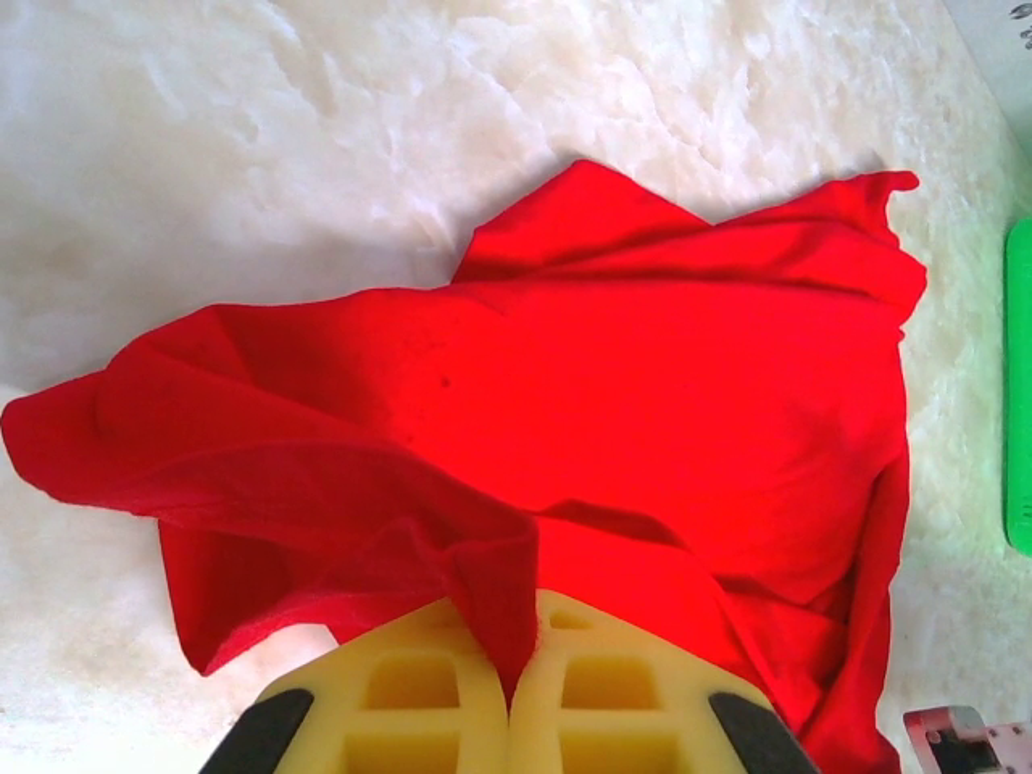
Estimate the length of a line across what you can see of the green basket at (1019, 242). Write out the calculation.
Physical size ≈ 28.9 cm
Opposite edges: (1017, 226), (1017, 549)
Size in the image = 549 − 226 = 323 px
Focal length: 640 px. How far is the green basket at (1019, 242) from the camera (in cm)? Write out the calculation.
Distance = focal length × physical size / size in the image = 640 × 28.9 / 323 = 57.3 cm
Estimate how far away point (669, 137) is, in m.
0.316
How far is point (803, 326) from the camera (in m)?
0.331
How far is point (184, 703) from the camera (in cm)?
18.5
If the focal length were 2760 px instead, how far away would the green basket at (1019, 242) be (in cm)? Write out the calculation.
Distance = focal length × physical size / size in the image = 2760 × 28.9 / 323 = 246.9 cm
